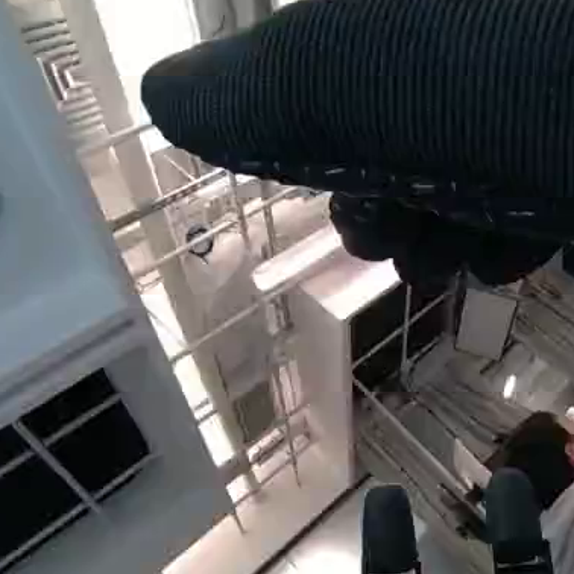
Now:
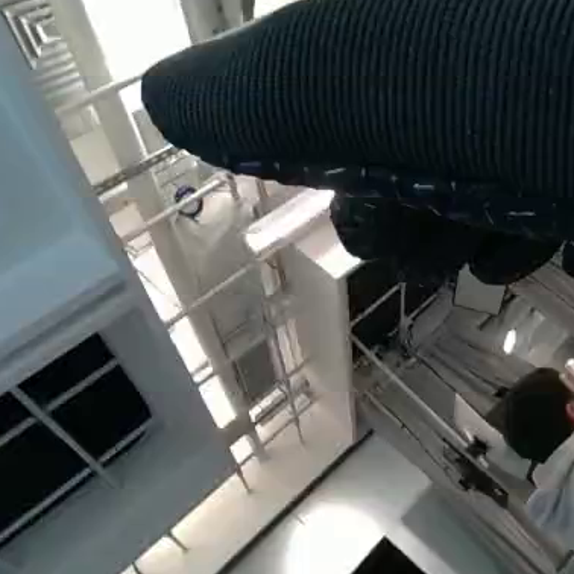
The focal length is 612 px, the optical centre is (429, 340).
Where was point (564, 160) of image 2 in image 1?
on the gripper
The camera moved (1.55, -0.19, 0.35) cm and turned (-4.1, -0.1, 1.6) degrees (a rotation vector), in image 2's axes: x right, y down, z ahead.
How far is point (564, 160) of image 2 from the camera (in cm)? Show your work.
Match in image 1: it moves with the camera, so can't triangulate
Depth ≈ 6.3 cm
